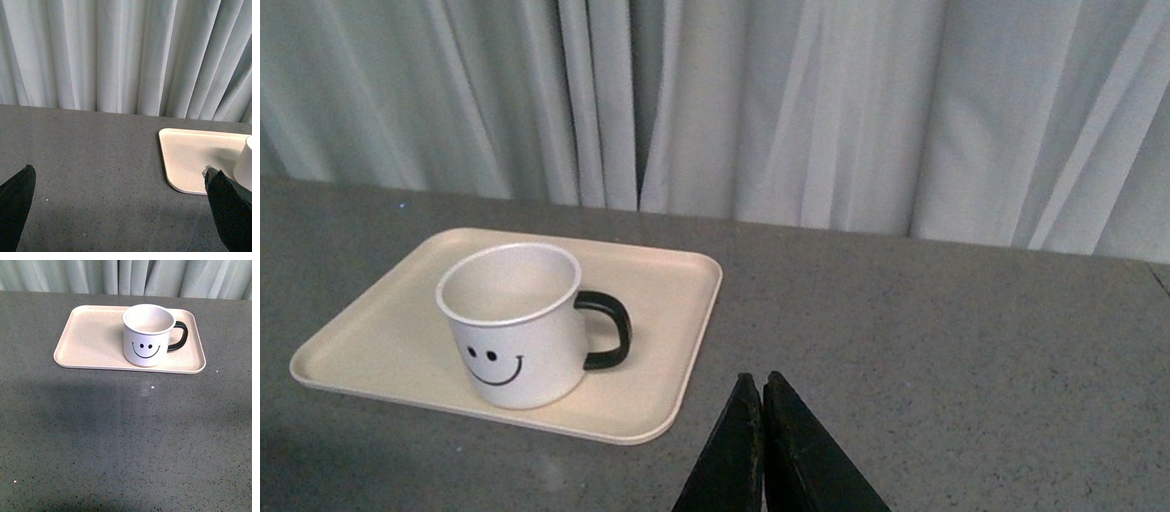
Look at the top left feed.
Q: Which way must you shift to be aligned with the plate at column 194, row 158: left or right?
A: right
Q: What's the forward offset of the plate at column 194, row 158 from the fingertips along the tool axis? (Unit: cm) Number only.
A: 30.8
